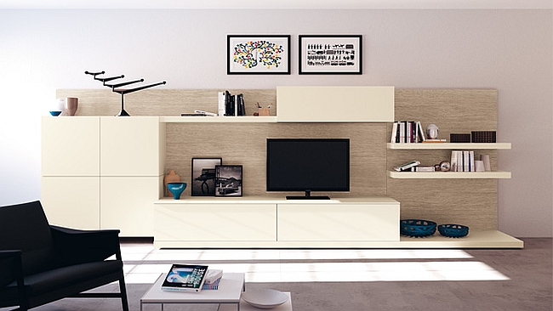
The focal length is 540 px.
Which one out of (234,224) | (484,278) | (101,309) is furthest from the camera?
(234,224)

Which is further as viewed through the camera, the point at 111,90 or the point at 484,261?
the point at 111,90

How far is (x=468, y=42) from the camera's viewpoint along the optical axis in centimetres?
600

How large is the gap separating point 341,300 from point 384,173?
252 cm

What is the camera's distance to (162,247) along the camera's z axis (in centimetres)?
543

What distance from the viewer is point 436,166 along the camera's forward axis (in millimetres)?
5879

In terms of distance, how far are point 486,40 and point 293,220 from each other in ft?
9.75

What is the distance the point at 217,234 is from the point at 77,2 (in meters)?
2.88

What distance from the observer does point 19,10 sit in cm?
601

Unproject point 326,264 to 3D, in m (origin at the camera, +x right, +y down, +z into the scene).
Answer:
(0.44, 0.97, 4.77)

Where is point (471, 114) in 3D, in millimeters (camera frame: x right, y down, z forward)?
(2162, -457, 5953)

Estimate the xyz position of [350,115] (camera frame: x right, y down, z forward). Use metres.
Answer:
(0.77, -0.42, 5.59)

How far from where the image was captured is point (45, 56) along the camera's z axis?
5.99 m

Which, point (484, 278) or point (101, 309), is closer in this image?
point (101, 309)

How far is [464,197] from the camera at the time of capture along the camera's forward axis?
599 cm

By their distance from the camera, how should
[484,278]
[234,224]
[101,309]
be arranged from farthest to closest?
[234,224]
[484,278]
[101,309]

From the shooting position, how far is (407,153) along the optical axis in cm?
597

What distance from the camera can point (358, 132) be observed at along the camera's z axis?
5.96 m

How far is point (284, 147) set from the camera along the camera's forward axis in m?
5.81

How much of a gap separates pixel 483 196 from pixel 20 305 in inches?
190

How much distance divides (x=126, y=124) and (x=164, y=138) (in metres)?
0.51

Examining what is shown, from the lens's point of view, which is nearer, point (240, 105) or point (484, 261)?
point (484, 261)

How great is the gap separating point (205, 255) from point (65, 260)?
5.79 feet
